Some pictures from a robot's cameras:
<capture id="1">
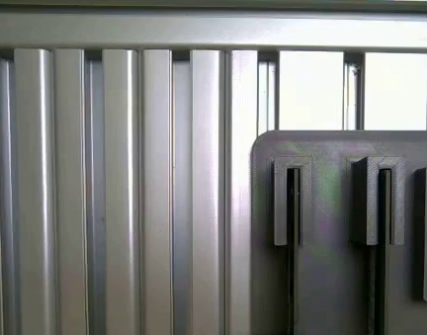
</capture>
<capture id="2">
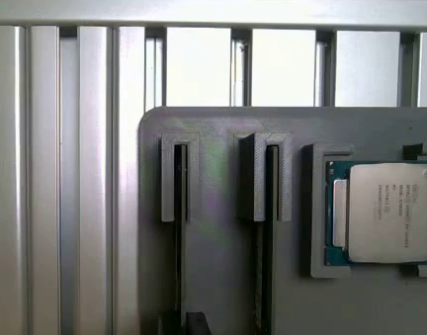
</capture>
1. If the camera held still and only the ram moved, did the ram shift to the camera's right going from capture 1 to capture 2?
no
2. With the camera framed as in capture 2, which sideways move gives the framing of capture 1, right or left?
left
